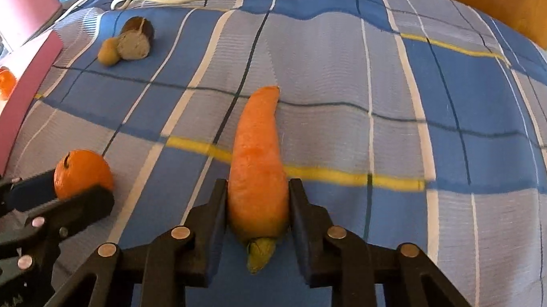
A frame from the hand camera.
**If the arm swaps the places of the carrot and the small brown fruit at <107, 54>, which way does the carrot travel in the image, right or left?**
Left.

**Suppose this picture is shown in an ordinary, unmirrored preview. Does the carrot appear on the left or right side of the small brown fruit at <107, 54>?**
Right.

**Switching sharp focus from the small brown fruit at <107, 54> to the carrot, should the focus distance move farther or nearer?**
Nearer.

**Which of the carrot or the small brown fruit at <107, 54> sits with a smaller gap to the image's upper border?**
The small brown fruit.

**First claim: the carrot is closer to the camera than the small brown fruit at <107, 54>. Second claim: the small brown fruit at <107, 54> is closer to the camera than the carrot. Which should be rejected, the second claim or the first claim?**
The second claim.

